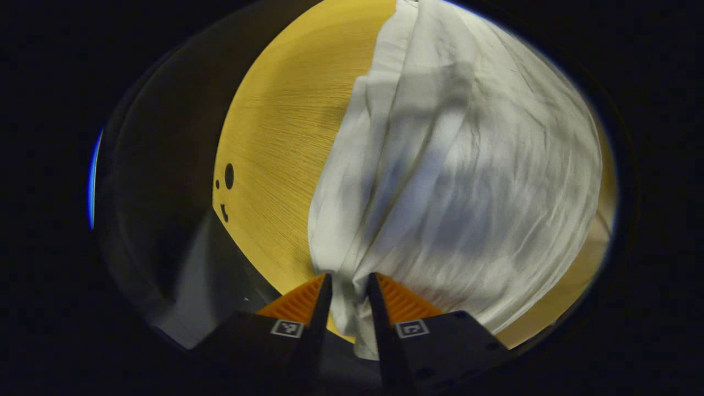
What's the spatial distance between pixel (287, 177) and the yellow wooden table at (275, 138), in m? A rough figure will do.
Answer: 0.06 metres
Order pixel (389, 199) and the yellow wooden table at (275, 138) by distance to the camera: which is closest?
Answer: pixel (389, 199)
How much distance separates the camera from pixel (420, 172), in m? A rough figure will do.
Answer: 0.10 metres
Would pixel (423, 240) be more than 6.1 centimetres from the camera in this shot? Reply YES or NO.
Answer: YES
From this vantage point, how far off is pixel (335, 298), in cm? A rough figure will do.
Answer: 14 centimetres
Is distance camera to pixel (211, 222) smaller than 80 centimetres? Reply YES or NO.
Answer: YES
